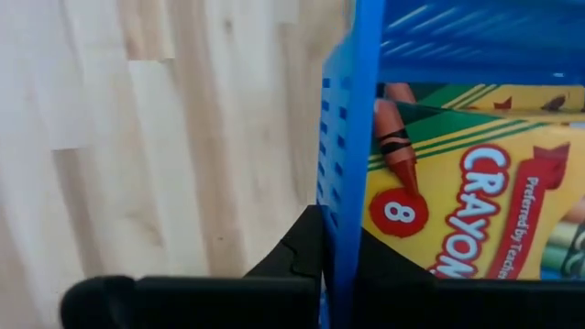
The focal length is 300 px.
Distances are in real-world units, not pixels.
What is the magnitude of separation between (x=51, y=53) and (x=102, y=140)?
0.090 metres

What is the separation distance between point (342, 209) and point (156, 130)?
0.295 metres

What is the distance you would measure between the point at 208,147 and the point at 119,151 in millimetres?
90

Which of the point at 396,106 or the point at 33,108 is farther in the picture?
the point at 33,108

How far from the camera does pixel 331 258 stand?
0.074 m

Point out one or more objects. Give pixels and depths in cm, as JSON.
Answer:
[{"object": "crayon box", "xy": [458, 211], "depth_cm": 12.1}, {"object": "blue wall", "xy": [347, 165], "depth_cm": 6.1}]

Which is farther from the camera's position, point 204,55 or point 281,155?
point 281,155

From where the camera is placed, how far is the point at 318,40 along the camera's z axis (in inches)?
12.96

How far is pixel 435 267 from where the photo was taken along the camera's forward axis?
0.125 m

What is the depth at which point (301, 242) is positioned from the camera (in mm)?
74

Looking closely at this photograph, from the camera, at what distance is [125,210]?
319mm

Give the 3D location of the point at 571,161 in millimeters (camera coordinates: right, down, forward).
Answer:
(107, -1, 114)

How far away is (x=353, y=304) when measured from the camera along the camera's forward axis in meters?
0.066

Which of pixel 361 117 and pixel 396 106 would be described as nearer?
pixel 361 117

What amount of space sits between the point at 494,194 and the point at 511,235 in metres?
0.018

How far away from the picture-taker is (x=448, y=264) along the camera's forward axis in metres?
0.124

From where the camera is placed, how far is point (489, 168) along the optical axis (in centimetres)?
11.7

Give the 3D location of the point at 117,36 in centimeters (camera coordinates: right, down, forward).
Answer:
(-17.0, -12.5, 28.8)
